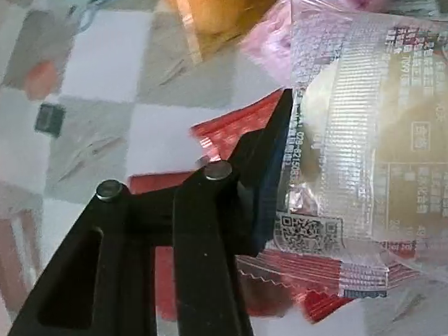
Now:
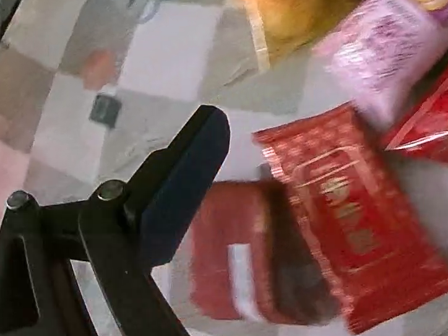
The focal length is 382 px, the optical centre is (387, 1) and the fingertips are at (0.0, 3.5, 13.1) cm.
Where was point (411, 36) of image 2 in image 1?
[332, 17]
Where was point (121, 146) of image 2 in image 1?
[67, 153]
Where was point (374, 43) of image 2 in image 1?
[298, 27]
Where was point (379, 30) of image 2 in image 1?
[302, 14]
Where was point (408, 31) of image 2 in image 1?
[329, 13]
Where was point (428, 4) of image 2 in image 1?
out of view
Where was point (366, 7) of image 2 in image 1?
out of view
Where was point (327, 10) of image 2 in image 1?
[253, 3]
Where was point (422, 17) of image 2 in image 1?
out of view
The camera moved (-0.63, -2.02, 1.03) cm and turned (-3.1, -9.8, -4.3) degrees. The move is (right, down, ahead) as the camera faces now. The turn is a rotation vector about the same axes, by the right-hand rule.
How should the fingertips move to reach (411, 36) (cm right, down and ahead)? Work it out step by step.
Match in image 1: (332, 17)
Lens distortion: small
Corrected for the turn = (332, 17) rotated by (3.1, 9.8, 4.3) degrees = (397, -5)
Parallax in y = -5 - 36 = -41 px
Pixels from centre = -5 - 1 = -6 px
Depth = (focal length × move down - pixels from centre × move ahead) / parallax = (382 × (-2.02) - (-6) × 1.03) / (-41) = (-771.64 - (-6.18)) / (-41) = -765.46 / (-41) = 18.7 cm
Right of the camera = (x - centre x) × depth / focal length = (411 - 387) × 18.7 / 382 = 1.2 cm
Down from the camera = (y - centre y) × depth / focal length = (36 - 1) × 18.7 / 382 = 1.7 cm
From the fingertips = (right, down, depth) - fingertips = (1.2, 1.7, 18.7) - (0.0, 3.5, 13.1) = (1.2, -1.8, 5.6) cm
If I closed now, would that point be between the fingertips? no
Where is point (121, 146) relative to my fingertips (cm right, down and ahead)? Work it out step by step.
Match in image 1: (67, 153)
Lens distortion: noticeable, but triangulation still works here
Corrected for the turn = (67, 153) rotated by (3.1, 9.8, 4.3) degrees = (161, 95)
Parallax in y = 95 - 146 = -51 px
Pixels from centre = 95 - 1 = 94 px
Depth = (focal length × move down - pixels from centre × move ahead) / parallax = (382 × (-2.02) - 94 × 1.03) / (-51) = (-771.64 - 96.82) / (-51) = -868.46 / (-51) = 17.0 cm
Right of the camera ≈ -15.4 cm
Down from the camera ≈ 8.4 cm
From the fingertips = (right, down, depth) - fingertips = (-15.4, 8.4, 17.0) - (0.0, 3.5, 13.1) = (-15.4, 4.9, 3.9) cm
If I closed now, would that point be between the fingertips? no
